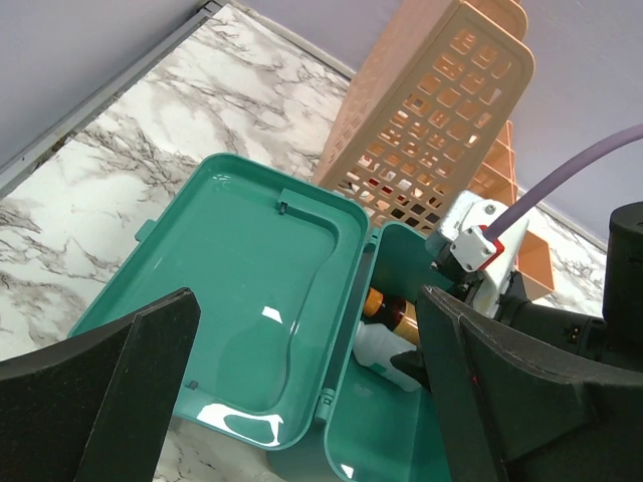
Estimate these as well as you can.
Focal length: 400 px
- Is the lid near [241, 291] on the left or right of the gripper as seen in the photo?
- left
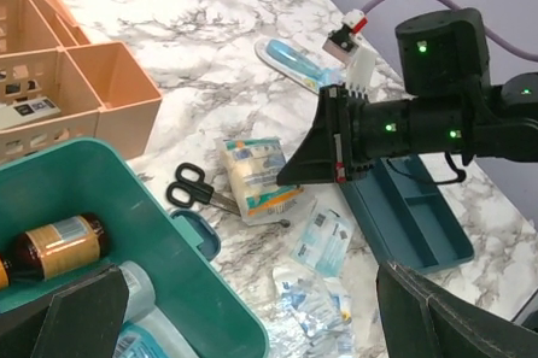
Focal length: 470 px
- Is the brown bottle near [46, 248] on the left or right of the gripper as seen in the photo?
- left
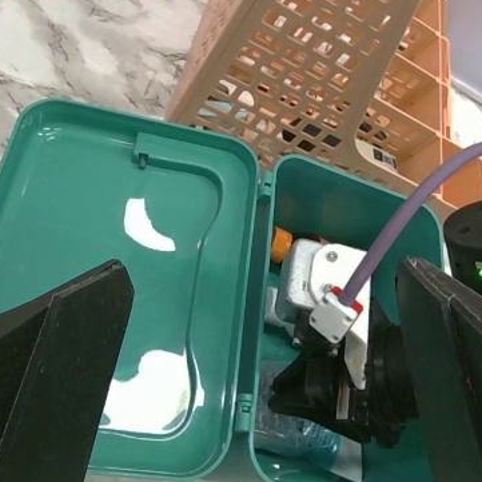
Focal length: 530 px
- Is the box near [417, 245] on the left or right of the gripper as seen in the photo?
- right
